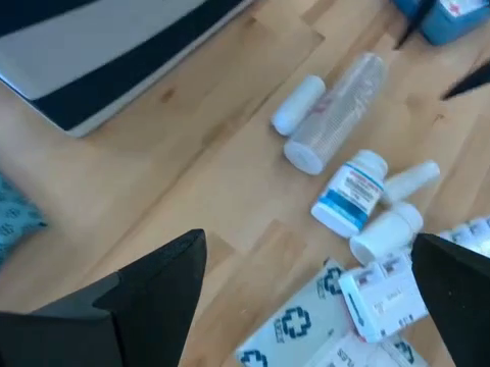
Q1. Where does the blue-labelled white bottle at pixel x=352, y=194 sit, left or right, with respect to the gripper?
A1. right

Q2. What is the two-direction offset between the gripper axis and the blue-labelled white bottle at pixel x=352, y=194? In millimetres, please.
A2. right: 61, down: 63

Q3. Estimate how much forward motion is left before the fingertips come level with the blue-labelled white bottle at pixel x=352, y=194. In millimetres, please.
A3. 208

